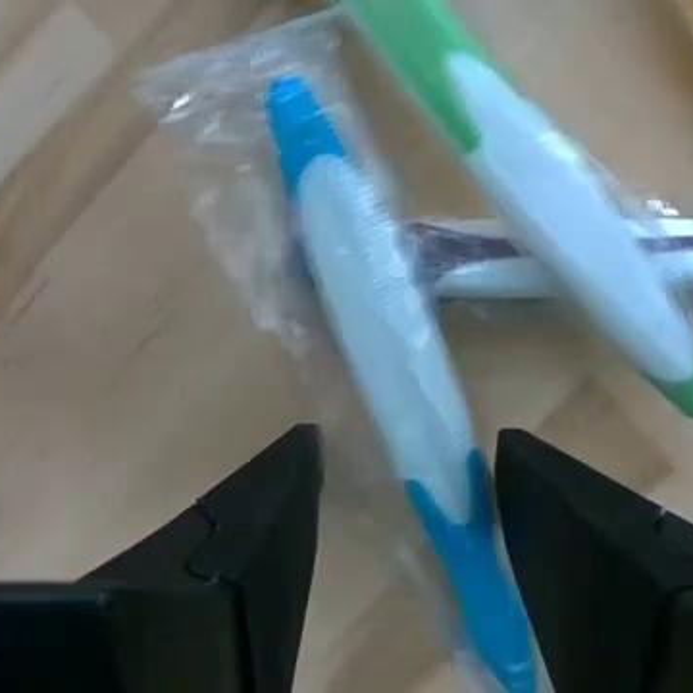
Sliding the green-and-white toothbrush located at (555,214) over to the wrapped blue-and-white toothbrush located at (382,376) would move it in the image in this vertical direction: down.
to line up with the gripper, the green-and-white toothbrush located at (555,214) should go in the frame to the left.
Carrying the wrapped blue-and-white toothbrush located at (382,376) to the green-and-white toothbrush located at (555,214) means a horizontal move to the right in the frame.
